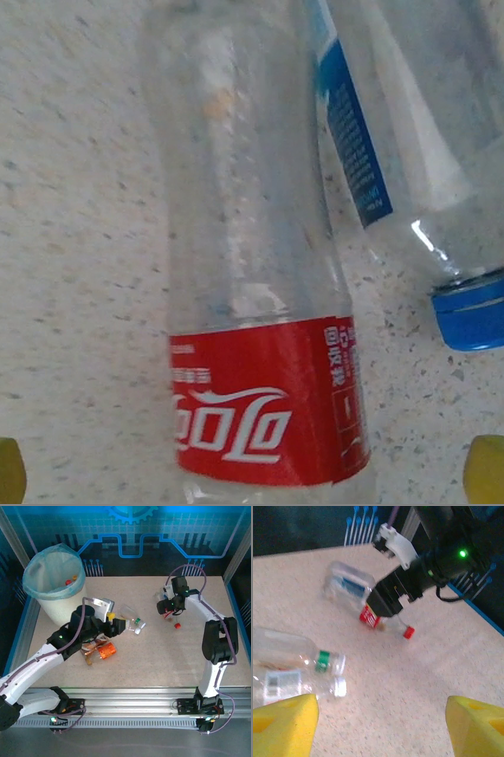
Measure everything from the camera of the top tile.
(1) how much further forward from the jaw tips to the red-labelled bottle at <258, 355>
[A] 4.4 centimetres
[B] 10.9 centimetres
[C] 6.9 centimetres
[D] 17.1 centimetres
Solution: A
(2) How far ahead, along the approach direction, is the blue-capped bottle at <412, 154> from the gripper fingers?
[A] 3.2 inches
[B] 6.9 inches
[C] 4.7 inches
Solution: A
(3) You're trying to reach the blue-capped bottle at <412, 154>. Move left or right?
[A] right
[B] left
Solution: A
